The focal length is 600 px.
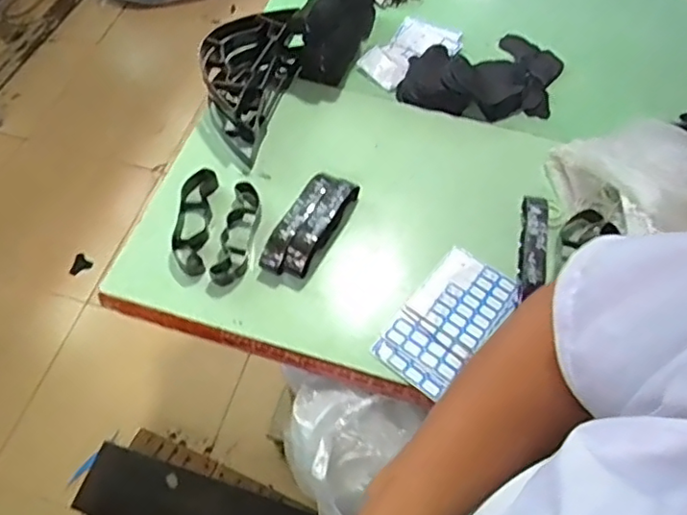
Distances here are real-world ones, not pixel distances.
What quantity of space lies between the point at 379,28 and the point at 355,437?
0.782m

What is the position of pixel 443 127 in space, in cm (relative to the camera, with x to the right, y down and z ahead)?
(18.3, -23.8, 109.6)

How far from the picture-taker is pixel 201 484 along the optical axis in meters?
1.346

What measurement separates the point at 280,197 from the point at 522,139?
0.453 meters

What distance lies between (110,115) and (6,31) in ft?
1.828

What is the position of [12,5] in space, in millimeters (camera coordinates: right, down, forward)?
(-1279, -976, 2319)

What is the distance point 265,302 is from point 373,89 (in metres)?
0.474

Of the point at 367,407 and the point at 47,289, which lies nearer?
the point at 367,407

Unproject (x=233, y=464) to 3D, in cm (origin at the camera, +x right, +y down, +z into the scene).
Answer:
(-27.7, 52.3, 151.5)

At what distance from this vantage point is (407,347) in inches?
33.72

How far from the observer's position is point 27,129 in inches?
79.10

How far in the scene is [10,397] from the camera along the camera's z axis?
157.5cm

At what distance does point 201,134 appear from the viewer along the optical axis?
106.0 centimetres

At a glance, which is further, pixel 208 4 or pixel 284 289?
pixel 208 4

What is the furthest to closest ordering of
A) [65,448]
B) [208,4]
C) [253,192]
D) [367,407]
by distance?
[208,4] → [65,448] → [253,192] → [367,407]

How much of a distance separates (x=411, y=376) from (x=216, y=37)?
66.3cm

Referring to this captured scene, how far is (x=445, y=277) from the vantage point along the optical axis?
920 mm

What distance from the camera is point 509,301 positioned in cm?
89.6

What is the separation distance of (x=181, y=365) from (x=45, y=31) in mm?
1411

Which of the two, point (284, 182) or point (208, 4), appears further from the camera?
point (208, 4)

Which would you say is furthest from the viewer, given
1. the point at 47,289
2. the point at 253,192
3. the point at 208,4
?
the point at 208,4

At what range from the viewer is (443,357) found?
0.848 m

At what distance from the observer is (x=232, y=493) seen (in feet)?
4.388
